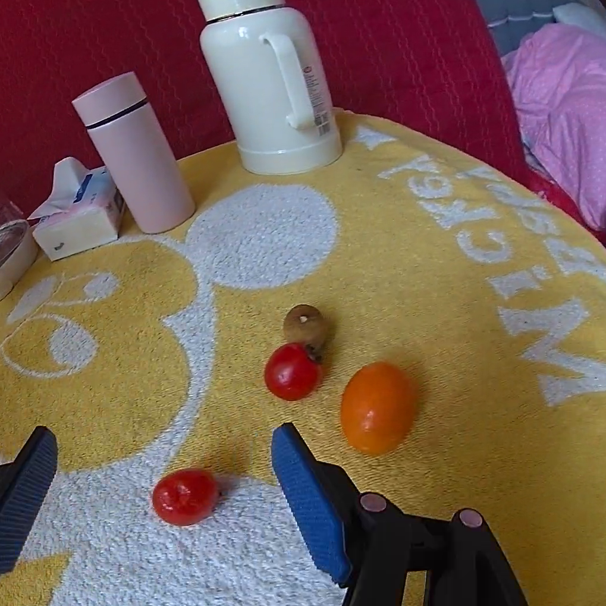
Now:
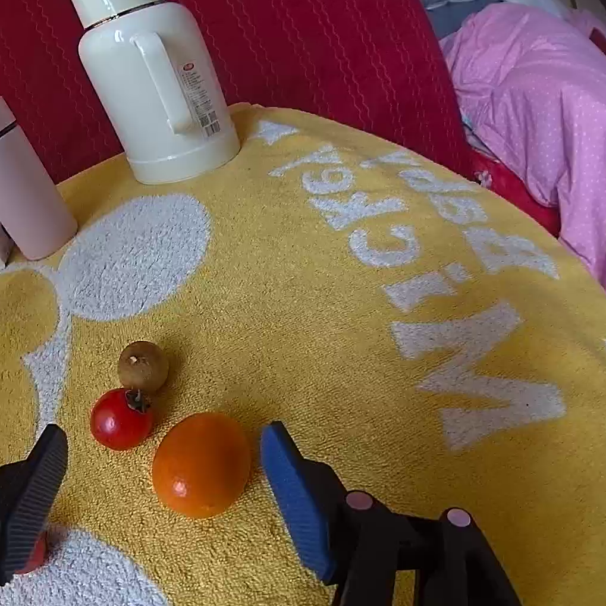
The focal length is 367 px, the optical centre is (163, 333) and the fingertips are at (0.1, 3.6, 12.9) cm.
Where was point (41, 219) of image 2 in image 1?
[164, 194]
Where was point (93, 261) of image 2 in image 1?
[226, 237]
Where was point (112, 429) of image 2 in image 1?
[287, 380]
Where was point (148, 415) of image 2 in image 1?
[319, 369]
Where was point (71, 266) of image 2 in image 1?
[202, 239]
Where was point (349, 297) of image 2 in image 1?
[464, 284]
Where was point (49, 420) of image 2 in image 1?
[203, 377]
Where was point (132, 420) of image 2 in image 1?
[307, 372]
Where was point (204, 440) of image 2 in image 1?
[385, 383]
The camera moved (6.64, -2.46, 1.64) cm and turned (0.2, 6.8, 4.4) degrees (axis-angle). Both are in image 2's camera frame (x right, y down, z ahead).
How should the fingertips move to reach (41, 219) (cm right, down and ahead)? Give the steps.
In image 1: (164, 194)
Lens distortion: too large to triangulate
Estimated depth ~ 31.9 cm
Right of the camera ~ -11.4 cm
Down from the camera ~ -10.8 cm
Offset = (right, down, depth) - fingertips = (-11.4, -10.8, 31.9) - (0.1, 3.6, 12.9) = (-11.5, -14.4, 19.0) cm
Would closing now pinch that exact spot? no
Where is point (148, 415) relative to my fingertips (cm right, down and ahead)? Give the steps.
In image 1: (319, 369)
Lens distortion: too large to triangulate
Estimated depth ~ 16.3 cm
Right of the camera = (x - centre x) * depth / focal length = (148 - 163) * 16.3 / 367 = -0.7 cm
Down from the camera = (y - centre y) * depth / focal length = (415 - 333) * 16.3 / 367 = 3.6 cm
Offset = (right, down, depth) - fingertips = (-0.7, 3.6, 16.3) - (0.1, 3.6, 12.9) = (-0.8, 0.0, 3.4) cm
Would closing now pinch that exact spot? no
